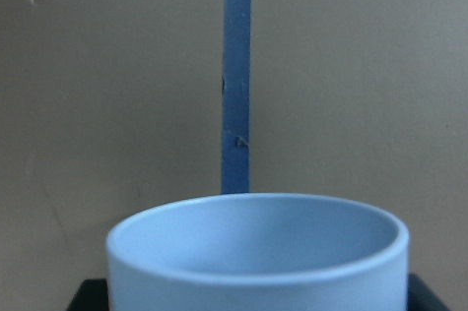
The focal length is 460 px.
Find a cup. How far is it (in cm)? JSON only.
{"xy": [240, 279], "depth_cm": 10.5}
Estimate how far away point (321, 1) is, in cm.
17.4
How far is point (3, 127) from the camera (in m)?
0.159
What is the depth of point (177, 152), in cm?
16.5
